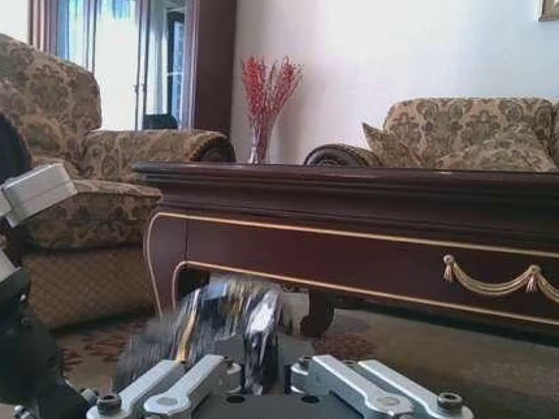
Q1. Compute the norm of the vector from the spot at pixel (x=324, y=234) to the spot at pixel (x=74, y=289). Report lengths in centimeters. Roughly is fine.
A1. Roughly 87 cm.

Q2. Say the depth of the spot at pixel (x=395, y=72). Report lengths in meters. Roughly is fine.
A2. Roughly 2.95 m.

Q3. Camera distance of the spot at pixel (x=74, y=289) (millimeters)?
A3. Approximately 1408 mm.

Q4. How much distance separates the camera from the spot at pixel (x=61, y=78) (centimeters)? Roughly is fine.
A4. Looks like 202 cm.

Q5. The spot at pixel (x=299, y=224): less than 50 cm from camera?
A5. No

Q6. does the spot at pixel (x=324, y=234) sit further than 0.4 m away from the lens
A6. Yes

